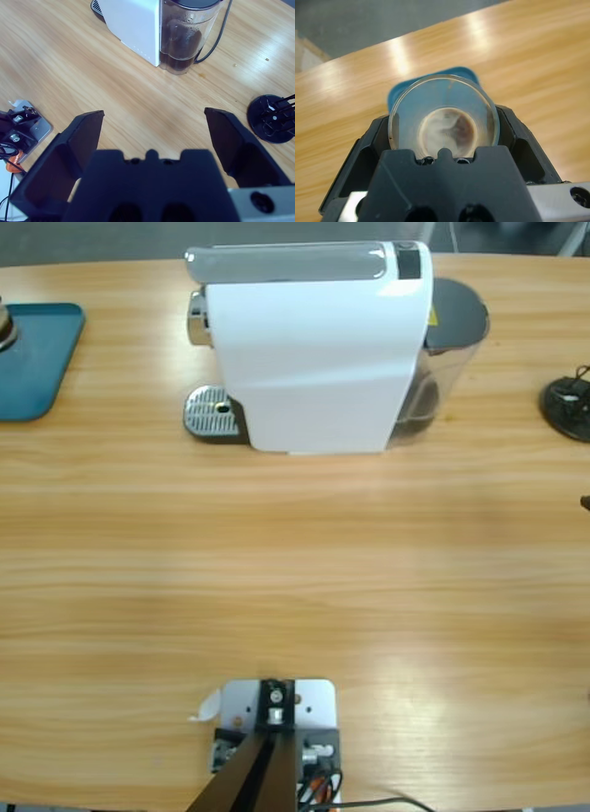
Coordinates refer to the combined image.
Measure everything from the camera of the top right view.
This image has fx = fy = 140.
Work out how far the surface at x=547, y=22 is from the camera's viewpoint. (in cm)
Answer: 26.2 cm.
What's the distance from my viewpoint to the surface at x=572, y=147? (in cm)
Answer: 19.9 cm.
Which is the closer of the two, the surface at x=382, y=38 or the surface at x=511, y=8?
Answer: The surface at x=511, y=8.
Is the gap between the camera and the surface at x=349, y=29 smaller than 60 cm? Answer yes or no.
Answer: No.
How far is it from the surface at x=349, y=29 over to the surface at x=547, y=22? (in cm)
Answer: 188.5 cm.
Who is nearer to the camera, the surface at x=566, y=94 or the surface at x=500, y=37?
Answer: The surface at x=566, y=94.
